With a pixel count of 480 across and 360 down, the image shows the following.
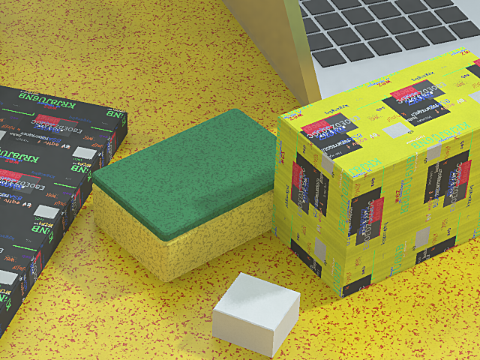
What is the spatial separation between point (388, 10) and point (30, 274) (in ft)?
1.071

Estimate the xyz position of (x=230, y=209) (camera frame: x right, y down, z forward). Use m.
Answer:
(-0.005, 0.015, 0.762)

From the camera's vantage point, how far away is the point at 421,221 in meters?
0.758

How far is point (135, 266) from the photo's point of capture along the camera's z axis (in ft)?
2.527

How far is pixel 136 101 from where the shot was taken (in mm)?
887

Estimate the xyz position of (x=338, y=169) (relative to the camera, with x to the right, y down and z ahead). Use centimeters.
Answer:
(4.7, -0.5, 71.5)

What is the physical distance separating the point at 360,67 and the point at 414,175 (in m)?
0.181

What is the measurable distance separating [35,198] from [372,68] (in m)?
0.233

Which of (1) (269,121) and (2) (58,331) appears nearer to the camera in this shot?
(2) (58,331)

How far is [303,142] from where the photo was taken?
2.411 feet

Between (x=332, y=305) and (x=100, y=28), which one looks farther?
(x=100, y=28)

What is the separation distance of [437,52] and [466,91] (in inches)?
6.00

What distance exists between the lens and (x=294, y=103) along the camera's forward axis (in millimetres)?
890

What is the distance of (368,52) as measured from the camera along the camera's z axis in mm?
913

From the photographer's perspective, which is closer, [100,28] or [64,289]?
[64,289]

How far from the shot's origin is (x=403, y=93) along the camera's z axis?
0.765 m

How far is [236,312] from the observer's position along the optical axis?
2.356ft
